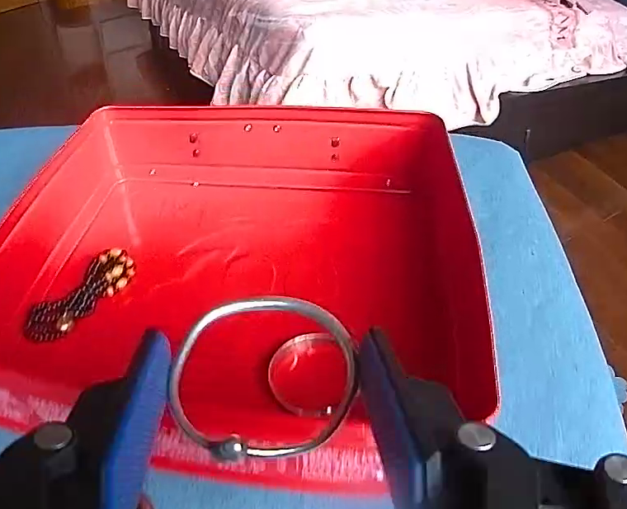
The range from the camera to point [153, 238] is 33.1 cm.
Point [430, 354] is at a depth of 26.5 cm.
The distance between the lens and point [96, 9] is 280.1 cm.
